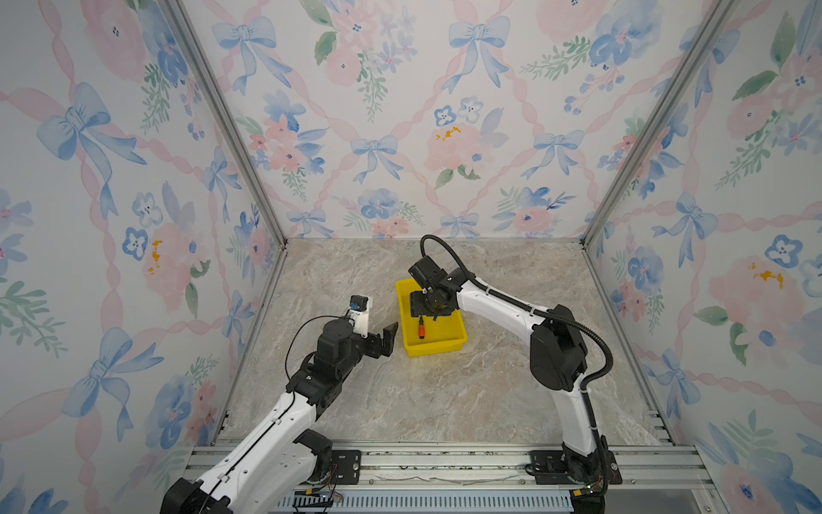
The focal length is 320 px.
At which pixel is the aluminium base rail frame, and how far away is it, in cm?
(486, 459), 77.6 cm
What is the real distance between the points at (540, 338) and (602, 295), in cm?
71.9
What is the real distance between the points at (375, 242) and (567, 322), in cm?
81.8
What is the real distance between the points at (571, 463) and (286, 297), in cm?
91.5
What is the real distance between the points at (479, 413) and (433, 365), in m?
0.177
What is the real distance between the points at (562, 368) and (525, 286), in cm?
58.0
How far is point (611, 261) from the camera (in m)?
1.113
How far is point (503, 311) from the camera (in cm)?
58.9
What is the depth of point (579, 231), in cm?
123.7
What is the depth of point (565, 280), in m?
1.111
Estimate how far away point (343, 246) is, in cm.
120.7
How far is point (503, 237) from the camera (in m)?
1.254
